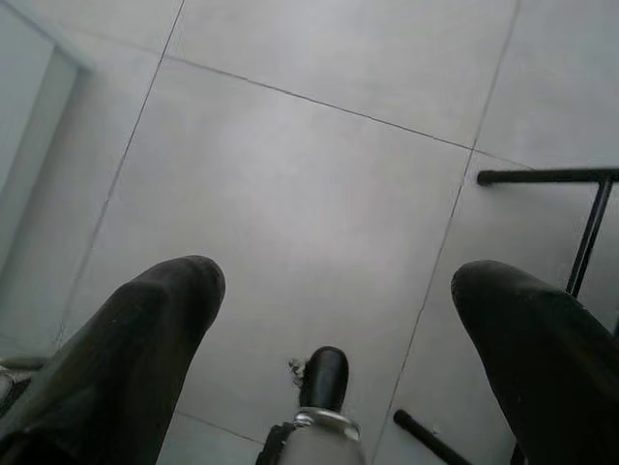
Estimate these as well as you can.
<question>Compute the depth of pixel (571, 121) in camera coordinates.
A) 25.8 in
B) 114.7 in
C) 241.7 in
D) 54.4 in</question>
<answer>A) 25.8 in</answer>
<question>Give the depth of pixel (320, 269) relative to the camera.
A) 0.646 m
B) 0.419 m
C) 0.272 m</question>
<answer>A) 0.646 m</answer>
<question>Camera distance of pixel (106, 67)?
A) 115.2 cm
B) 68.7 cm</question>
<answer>B) 68.7 cm</answer>
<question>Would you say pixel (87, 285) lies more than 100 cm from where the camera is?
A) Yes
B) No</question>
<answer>B) No</answer>
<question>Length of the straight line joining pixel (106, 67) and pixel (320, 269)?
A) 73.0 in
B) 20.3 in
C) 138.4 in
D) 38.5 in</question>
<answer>B) 20.3 in</answer>
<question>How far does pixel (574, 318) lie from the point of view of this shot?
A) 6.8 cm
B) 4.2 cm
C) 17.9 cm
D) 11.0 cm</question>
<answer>A) 6.8 cm</answer>
